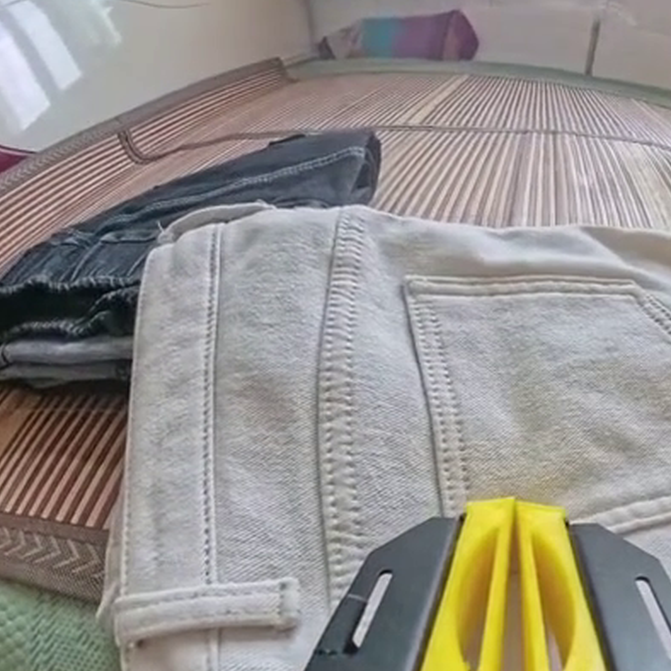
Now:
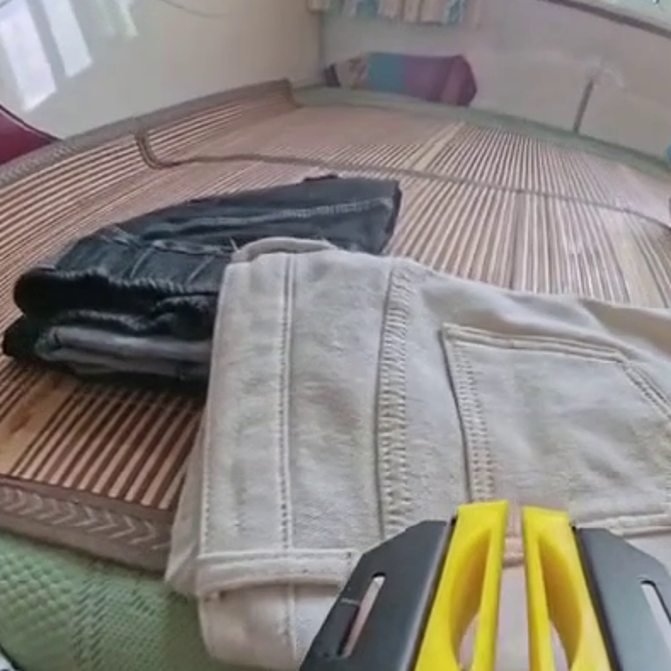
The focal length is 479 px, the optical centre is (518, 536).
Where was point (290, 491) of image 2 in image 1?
[214, 511]
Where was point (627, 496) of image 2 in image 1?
[645, 473]
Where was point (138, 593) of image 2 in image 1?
[83, 627]
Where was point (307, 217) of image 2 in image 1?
[266, 182]
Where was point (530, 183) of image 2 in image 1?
[537, 123]
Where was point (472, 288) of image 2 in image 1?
[445, 230]
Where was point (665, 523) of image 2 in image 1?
out of view
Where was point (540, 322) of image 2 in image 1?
[531, 258]
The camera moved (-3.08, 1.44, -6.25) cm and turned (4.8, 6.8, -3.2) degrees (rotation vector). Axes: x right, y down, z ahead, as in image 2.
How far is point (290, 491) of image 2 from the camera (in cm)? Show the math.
Match in image 1: (214, 511)
Lens distortion: too large to triangulate
Depth ≈ 21.1 cm
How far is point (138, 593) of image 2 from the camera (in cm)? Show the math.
Match in image 1: (83, 627)
Lens distortion: too large to triangulate
Depth ≈ 20.4 cm
